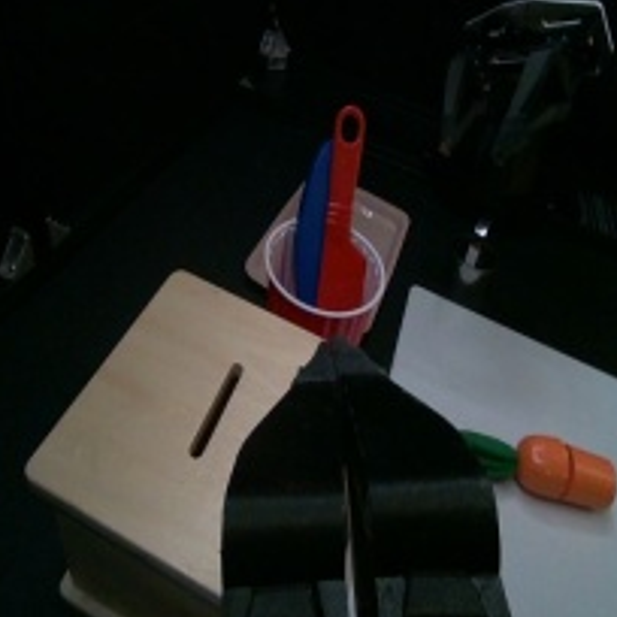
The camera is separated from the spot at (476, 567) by 2.8in.
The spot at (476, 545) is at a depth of 2.8in.
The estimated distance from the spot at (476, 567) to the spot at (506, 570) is 0.2in.
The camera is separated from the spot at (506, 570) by 2.8in.
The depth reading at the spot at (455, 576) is 2.8in.
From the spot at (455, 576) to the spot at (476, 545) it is 0.2in.
